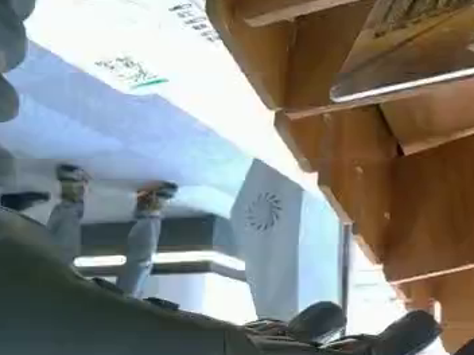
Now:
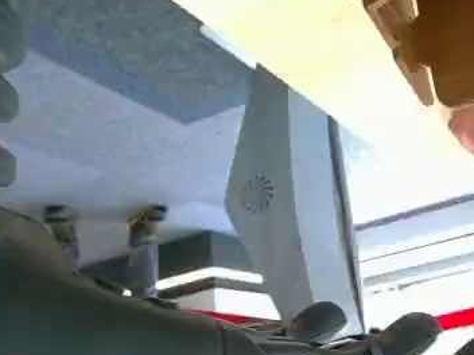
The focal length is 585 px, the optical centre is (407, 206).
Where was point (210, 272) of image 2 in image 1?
[207, 255]
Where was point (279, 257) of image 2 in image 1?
[274, 277]
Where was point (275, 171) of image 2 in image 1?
[287, 193]
